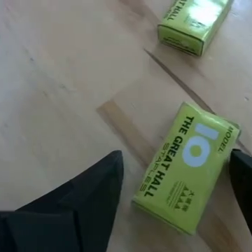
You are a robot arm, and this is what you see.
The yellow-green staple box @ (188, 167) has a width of 26 mm.
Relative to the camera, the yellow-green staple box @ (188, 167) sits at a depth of 89 mm.
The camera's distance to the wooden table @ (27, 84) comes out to 113 mm.
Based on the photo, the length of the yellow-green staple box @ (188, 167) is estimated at 46 mm.
